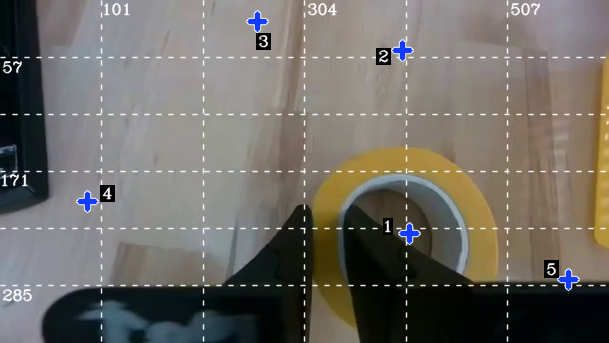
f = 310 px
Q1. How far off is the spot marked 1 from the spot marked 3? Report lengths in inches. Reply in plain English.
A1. Roughly 4.5 inches.

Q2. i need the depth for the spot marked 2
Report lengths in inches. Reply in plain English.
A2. Looks like 5.5 inches.

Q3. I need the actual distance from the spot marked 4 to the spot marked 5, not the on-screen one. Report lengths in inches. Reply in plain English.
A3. Somewhere around 7.6 inches.

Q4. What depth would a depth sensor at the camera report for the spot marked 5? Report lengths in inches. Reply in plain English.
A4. 4.8 inches, roughly.

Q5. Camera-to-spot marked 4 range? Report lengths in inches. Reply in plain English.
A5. Estimated at 4.8 inches.

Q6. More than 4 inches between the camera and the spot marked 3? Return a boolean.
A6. true

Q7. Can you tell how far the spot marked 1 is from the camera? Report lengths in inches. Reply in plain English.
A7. Estimated at 4.9 inches.

